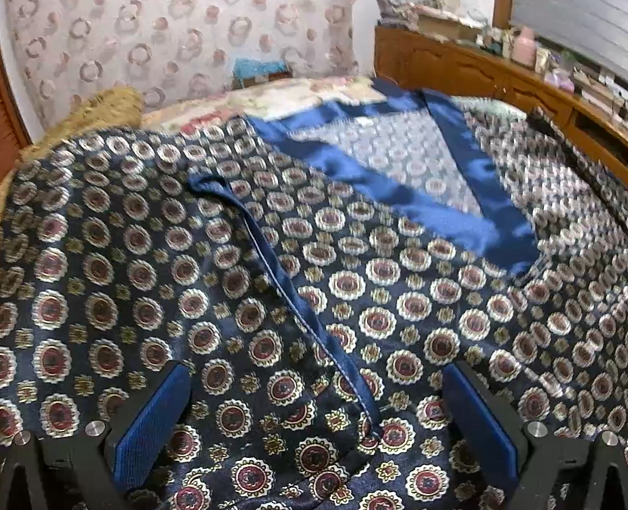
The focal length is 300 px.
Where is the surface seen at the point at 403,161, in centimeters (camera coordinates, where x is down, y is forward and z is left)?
(-7.3, 22.2, -6.9)

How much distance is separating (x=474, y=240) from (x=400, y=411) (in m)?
0.113

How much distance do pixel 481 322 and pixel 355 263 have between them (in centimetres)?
7.0

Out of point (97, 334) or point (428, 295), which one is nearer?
point (97, 334)

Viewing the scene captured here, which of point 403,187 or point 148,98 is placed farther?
point 148,98

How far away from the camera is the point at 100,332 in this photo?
9.8cm

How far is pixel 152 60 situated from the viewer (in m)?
1.391

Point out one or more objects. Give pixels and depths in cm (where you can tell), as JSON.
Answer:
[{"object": "bed", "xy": [303, 93], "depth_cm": 113.1}, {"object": "garment", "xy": [273, 294], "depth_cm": 14.0}, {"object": "wooden dresser", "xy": [494, 78], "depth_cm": 113.2}, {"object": "plain blue V-neck band", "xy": [421, 196]}]

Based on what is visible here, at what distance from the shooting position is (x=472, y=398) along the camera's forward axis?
0.080 m

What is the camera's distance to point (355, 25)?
1.726 m

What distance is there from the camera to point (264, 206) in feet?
0.598

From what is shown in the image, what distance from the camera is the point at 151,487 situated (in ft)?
0.237

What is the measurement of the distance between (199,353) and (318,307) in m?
0.057

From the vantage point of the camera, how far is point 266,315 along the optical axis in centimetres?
13.3

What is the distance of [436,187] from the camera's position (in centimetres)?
20.0

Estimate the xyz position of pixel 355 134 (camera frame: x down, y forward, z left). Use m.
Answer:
(-0.108, 0.254, -0.036)

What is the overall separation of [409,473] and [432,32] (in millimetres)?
2058
